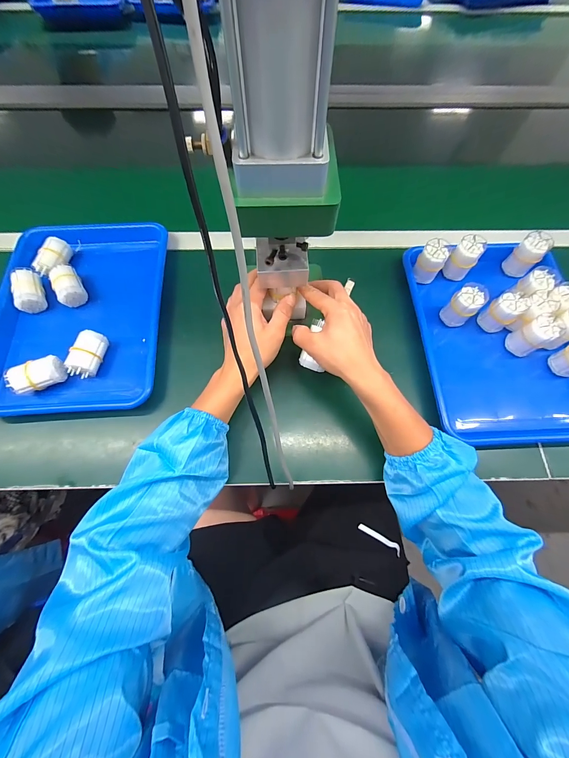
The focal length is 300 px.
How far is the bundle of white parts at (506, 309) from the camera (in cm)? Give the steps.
Edge pixels: (483, 330), (522, 295)
Physical span ≈ 7.8 cm
Span in the image = √((522 − 483)² + (330 − 295)²) = 52 px
Distance = focal length × physical span ÷ span in the image = 300 × 7.8 ÷ 52 = 45.0 cm
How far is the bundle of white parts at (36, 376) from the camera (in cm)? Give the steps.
Edge pixels: (5, 384), (65, 366)
Physical span ≈ 8.5 cm
Span in the image = √((65 − 5)² + (384 − 366)²) = 63 px
Distance = focal length × physical span ÷ span in the image = 300 × 8.5 ÷ 63 = 40.5 cm
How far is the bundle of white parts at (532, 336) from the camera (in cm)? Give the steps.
Edge pixels: (504, 346), (568, 327)
Physical span ≈ 9.6 cm
Span in the image = √((568 − 504)² + (346 − 327)²) = 67 px
Distance = focal length × physical span ÷ span in the image = 300 × 9.6 ÷ 67 = 43.0 cm
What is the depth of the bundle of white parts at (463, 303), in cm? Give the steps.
Edge pixels: (444, 324), (483, 286)
Physical span ≈ 8.2 cm
Span in the image = √((483 − 444)² + (324 − 286)²) = 54 px
Distance = focal length × physical span ÷ span in the image = 300 × 8.2 ÷ 54 = 45.6 cm
